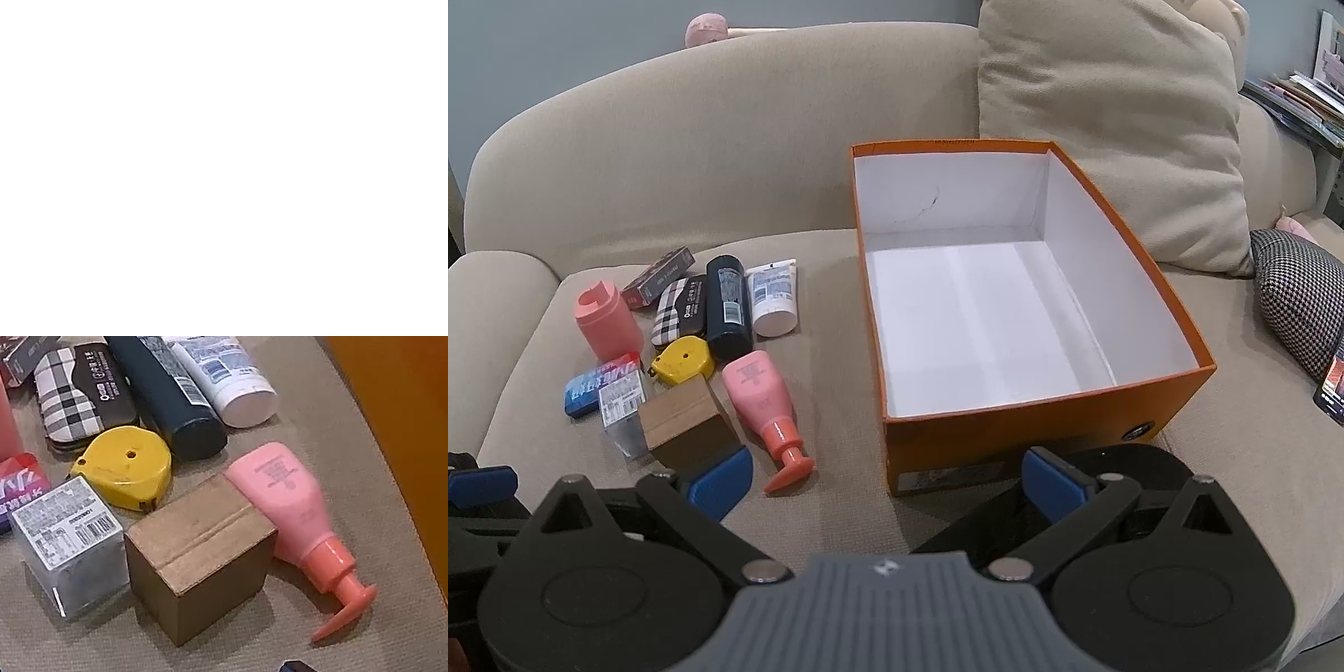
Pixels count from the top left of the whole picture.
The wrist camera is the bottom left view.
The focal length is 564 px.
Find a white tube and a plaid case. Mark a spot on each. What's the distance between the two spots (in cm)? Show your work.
White tube: pixel (228, 378), depth: about 34.0 cm
Plaid case: pixel (74, 397), depth: about 34.4 cm
Gap in the image plane: about 9.7 cm
Depth gap = 34.4 - 34.0 = 0.4 cm
Total distance = sqrt(gap in the image plane^2 + depth gap^2) = sqrt(9.7^2 + 0.4^2) = 9.7 cm
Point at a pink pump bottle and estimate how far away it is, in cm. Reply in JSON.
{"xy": [296, 510], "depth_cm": 26.4}
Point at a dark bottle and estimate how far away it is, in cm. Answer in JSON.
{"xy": [164, 385], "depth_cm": 32.8}
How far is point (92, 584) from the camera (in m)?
0.265
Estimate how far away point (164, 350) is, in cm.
35.2
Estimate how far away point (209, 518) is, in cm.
24.1
